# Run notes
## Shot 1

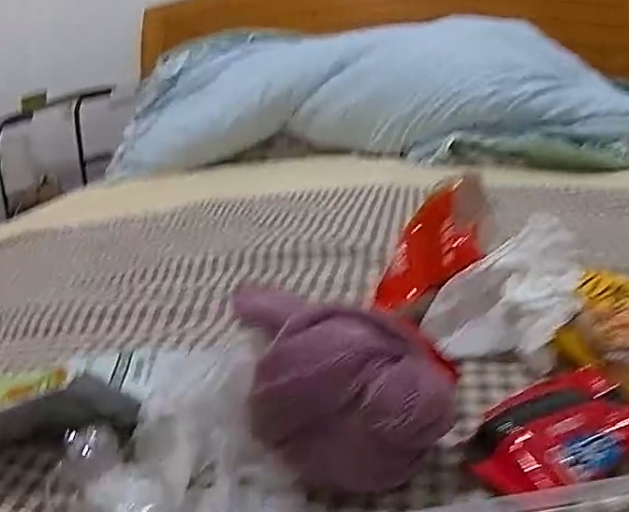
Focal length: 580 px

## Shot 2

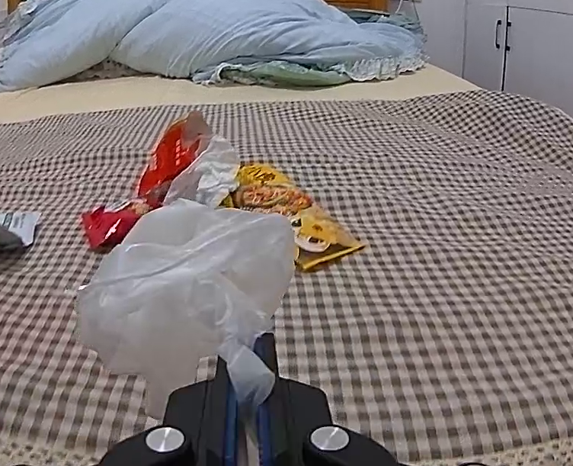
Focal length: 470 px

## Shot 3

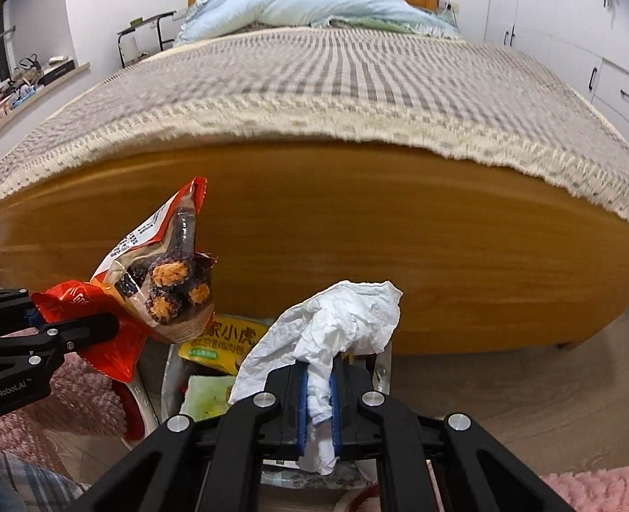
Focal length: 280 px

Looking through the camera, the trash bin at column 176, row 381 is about thirty-one centimetres away.
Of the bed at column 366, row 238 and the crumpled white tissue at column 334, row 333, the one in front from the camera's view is the crumpled white tissue.
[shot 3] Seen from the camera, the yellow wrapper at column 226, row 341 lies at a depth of thirty-three centimetres.
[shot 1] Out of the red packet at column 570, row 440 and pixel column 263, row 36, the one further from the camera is pixel column 263, row 36.
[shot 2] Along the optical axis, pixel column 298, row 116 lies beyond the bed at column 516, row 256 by forty-four centimetres.
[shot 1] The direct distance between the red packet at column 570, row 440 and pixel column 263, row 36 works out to one hundred seventy-seven centimetres.
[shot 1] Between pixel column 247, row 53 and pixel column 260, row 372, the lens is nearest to pixel column 260, row 372.
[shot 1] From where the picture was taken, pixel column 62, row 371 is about thirty-two centimetres away.
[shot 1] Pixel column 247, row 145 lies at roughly one hundred forty-eight centimetres from the camera.
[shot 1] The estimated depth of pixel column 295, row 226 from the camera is sixty-six centimetres.
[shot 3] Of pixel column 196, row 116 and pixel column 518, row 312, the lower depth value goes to pixel column 196, row 116.
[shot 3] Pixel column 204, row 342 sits thirty-three centimetres from the camera.
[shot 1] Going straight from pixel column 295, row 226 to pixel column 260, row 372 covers forty-five centimetres.
